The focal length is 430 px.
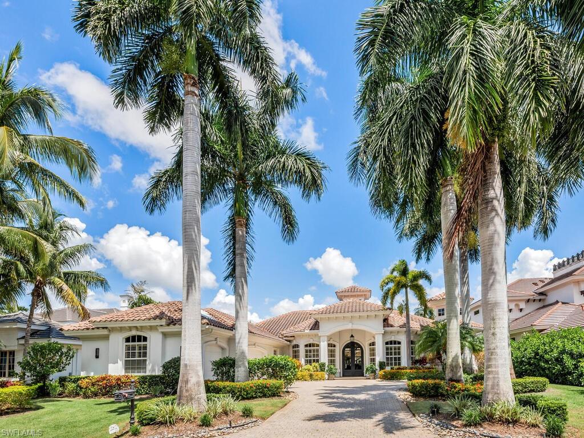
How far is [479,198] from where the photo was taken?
36.3 feet

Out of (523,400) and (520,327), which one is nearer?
(523,400)

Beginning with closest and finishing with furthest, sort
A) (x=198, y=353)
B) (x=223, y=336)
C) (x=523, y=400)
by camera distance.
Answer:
(x=523, y=400) < (x=198, y=353) < (x=223, y=336)

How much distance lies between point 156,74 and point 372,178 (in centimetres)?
853

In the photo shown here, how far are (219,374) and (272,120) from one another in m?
10.8

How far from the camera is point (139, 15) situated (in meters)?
13.5

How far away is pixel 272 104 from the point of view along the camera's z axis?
15.8m

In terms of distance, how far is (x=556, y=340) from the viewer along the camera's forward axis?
61.8ft

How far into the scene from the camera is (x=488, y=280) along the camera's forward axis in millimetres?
10453

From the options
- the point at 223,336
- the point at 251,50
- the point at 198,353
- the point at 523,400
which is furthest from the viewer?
the point at 223,336

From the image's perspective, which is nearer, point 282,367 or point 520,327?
point 282,367

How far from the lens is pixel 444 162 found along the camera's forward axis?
44.9 ft

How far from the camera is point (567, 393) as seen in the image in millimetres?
14797

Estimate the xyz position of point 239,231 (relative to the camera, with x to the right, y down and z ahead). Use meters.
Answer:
(-2.19, 0.53, 17.84)

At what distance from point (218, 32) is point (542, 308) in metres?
28.2

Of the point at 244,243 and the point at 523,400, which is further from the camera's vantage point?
the point at 244,243

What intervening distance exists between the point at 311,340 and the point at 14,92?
24459 mm

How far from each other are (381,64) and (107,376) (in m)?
17.0

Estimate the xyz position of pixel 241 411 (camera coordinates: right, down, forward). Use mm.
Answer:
(-1441, 5497, 12258)

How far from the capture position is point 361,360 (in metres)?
32.2

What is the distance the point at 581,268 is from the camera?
28.5m

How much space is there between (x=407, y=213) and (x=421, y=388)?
7.63 metres

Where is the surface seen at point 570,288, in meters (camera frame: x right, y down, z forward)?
(18.37, 4.58, 28.36)
